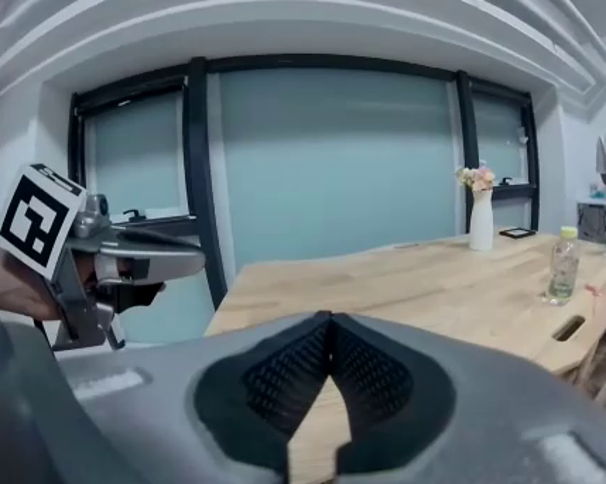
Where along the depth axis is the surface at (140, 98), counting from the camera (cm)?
About 92.8 centimeters
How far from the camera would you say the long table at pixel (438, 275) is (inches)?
About 22.6 inches
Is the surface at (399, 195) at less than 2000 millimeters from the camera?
Yes
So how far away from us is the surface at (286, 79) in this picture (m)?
About 1.012 meters
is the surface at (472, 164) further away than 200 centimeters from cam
No
